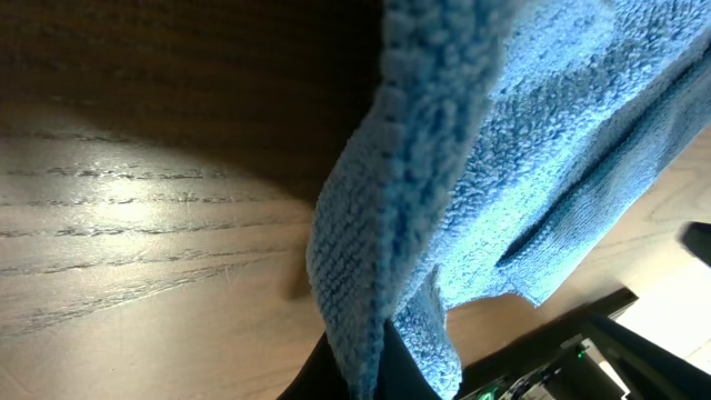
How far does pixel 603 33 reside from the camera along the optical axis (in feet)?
0.379

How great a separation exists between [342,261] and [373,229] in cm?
1.2

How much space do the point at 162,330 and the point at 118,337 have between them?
0.037 feet

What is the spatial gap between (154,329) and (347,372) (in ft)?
0.232

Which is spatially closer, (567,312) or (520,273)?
(520,273)

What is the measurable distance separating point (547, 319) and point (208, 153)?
40.6 centimetres

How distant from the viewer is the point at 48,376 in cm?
9.8

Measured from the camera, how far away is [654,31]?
121 mm

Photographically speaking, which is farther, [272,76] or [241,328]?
[241,328]

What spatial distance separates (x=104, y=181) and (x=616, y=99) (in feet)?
0.517

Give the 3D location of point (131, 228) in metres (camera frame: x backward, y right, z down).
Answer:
(-0.082, -0.052, 0.006)

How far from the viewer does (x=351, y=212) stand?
8.3 cm

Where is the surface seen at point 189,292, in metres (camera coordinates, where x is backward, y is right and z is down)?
(-0.104, -0.049, 0.027)

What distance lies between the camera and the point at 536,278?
201 millimetres

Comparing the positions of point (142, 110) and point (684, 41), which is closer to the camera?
point (142, 110)

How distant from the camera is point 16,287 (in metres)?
0.077

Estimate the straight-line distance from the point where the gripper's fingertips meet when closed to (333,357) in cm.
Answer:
2.8

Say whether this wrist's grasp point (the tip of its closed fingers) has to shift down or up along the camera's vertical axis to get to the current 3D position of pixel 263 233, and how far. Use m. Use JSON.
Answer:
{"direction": "up", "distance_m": 0.024}

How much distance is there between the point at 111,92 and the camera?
2.50 inches

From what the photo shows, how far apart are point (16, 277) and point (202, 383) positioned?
0.084m

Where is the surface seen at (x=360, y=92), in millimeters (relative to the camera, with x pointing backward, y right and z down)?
(-89, 1, -27)

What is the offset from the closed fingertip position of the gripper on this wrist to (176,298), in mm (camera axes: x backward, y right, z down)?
(-8, -51, -6)

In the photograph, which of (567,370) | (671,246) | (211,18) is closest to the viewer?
(211,18)

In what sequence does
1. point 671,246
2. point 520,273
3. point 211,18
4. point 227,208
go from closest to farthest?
point 211,18 → point 227,208 → point 520,273 → point 671,246

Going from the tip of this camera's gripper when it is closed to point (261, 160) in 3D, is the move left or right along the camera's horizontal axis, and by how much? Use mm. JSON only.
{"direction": "left", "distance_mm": 22}

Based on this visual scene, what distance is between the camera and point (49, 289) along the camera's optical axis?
0.082 metres

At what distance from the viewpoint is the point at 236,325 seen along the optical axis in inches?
4.92
